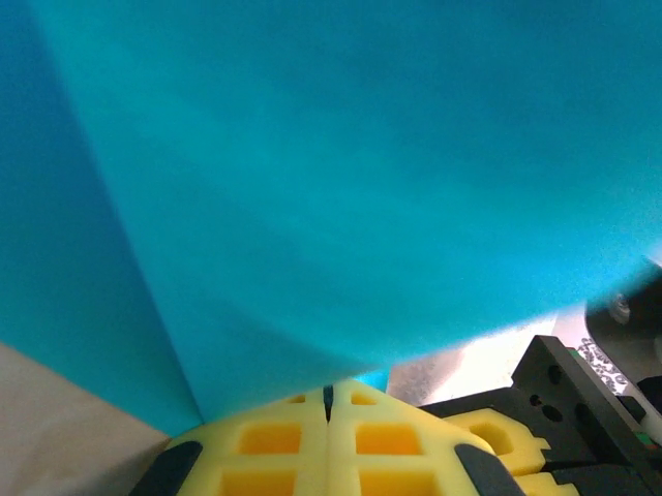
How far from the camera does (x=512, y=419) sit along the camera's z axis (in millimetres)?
125

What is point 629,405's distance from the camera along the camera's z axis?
13.1 cm

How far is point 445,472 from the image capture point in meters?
0.06

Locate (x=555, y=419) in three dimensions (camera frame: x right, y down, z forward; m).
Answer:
(0.075, 0.054, 0.130)

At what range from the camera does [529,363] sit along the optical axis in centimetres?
15.4

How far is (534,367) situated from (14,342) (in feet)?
0.52

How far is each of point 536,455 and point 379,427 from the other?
7.2 cm

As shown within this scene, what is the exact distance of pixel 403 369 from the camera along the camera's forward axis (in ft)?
0.46

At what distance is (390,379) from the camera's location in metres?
0.13

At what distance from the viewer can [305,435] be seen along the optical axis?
6.7 centimetres

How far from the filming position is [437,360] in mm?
168

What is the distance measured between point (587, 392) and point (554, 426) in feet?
0.06

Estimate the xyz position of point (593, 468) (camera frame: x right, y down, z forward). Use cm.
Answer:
(7.3, 5.9, 11.0)

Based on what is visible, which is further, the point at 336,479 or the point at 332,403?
the point at 332,403

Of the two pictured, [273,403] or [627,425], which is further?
[627,425]

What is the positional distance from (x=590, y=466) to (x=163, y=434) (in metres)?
0.11

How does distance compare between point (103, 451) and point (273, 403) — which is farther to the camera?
point (273, 403)

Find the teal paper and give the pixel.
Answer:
(341, 177)
